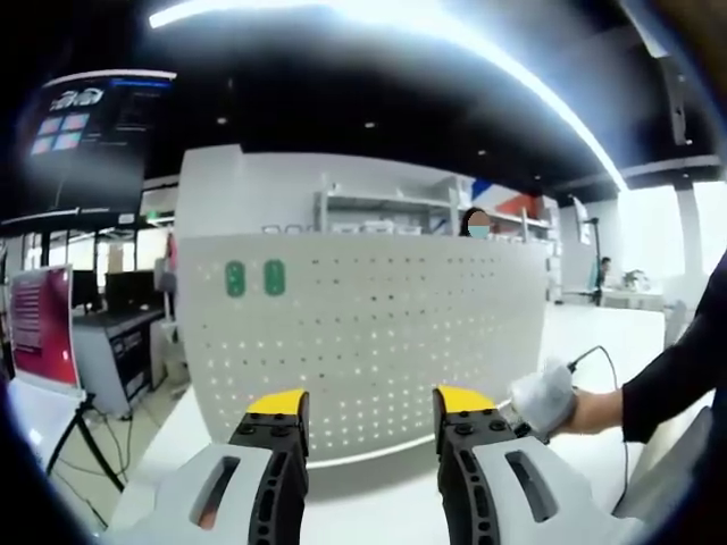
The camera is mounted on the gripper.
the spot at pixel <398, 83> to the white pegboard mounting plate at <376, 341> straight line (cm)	234.6
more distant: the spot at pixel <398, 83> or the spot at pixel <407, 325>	spot at pixel <398, 83>
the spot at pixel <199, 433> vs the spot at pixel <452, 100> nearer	spot at pixel <199, 433>
